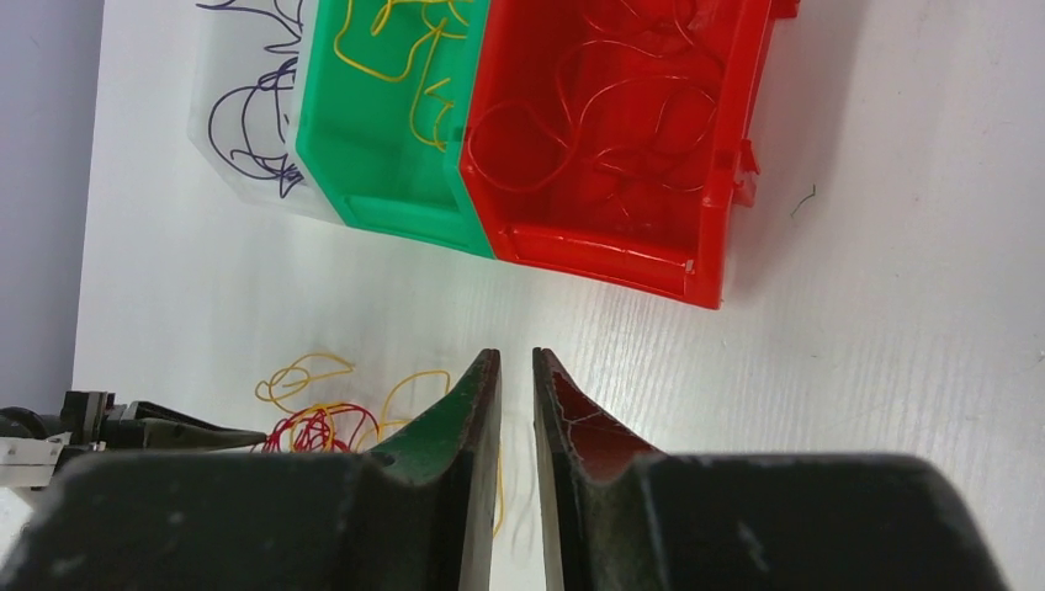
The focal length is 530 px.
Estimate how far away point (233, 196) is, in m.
0.47
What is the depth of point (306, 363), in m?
0.42
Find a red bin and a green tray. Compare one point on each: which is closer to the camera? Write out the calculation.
Red bin: pixel (608, 159), depth ≈ 29.1 cm
Green tray: pixel (390, 181), depth ≈ 36.0 cm
Depths: 29.1 < 36.0
Closer to the camera: red bin
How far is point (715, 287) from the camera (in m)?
0.23
